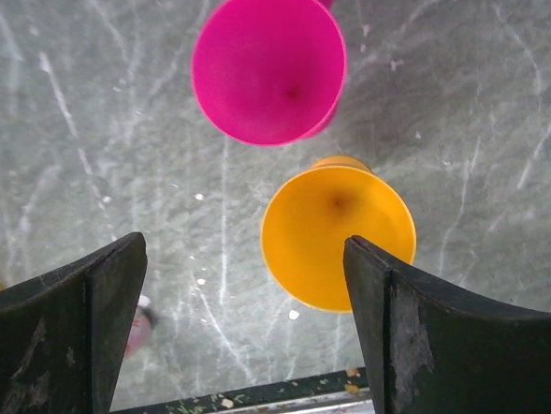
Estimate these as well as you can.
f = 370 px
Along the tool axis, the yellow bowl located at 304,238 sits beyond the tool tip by 5 cm.
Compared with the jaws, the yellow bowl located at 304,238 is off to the right.
